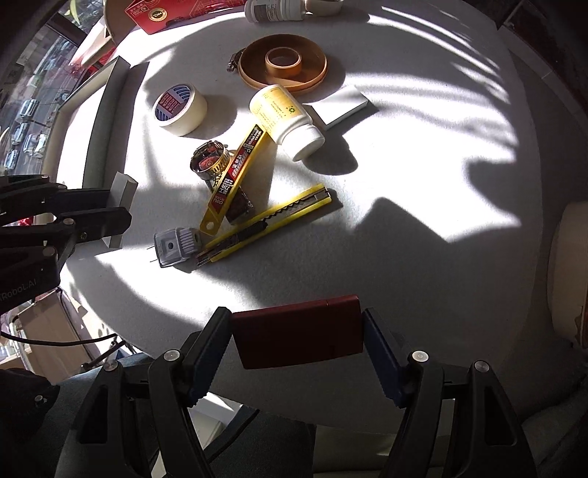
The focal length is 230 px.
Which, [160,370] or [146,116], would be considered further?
[146,116]

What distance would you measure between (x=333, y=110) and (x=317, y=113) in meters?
0.015

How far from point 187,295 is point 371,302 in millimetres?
174

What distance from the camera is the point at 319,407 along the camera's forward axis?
0.194 metres

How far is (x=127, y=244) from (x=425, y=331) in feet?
1.100

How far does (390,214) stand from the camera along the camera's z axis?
189 millimetres

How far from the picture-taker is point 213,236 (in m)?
0.188

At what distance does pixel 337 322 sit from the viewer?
107 mm

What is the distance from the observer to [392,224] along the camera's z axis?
0.190 m

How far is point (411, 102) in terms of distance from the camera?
18.1cm

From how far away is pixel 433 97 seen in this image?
177mm

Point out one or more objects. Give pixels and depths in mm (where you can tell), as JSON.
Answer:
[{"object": "plug", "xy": [175, 246], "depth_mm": 174}, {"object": "flat red box", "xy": [298, 335], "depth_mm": 106}, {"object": "white block", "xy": [123, 195]}]

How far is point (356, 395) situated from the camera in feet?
0.622

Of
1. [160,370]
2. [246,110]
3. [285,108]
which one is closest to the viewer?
[160,370]

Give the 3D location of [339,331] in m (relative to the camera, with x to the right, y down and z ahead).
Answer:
(0.022, 0.040, 0.107)

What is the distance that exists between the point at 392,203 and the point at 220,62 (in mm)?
248

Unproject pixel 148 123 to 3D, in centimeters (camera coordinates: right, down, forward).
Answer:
(-17.6, -15.3, 19.8)
